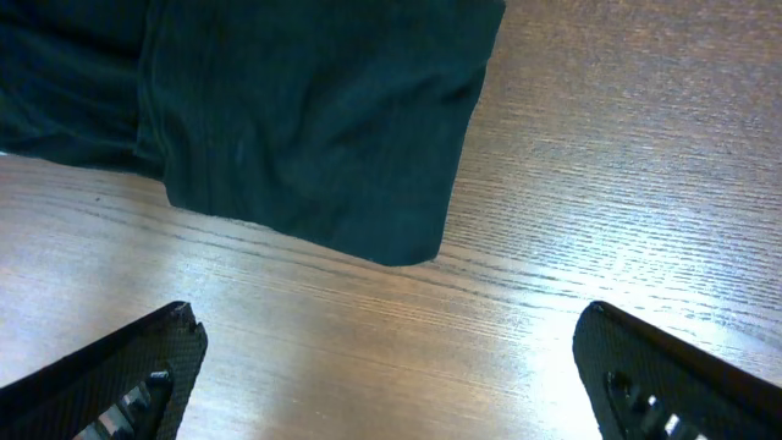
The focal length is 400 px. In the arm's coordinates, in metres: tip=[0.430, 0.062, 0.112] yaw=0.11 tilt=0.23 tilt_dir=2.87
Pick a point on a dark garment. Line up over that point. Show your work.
Dark garment: at (295, 120)
Spot straight below the gripper: (435, 215)
Error right in the image ~ -0.064 m
Error up in the image ~ 0.045 m
Image right, in the arm's axes = (cos(yaw), sin(yaw)) = (cos(0.11), sin(0.11)) = (0.994, 0.110)
Image up, in the arm's axes = (-sin(yaw), cos(yaw)) = (-0.110, 0.994)
Move = error right * image right + error up * image up = -0.064 * (0.994, 0.110) + 0.045 * (-0.110, 0.994) = (-0.069, 0.038) m
Target = tip + move = (0.430, 0.062) + (-0.069, 0.038) = (0.361, 0.100) m
Distance to move = sqrt((-0.069)**2 + 0.038**2) = 0.079 m
Lined up already (within 0.02 m)? 0.079 >= 0.02, so no
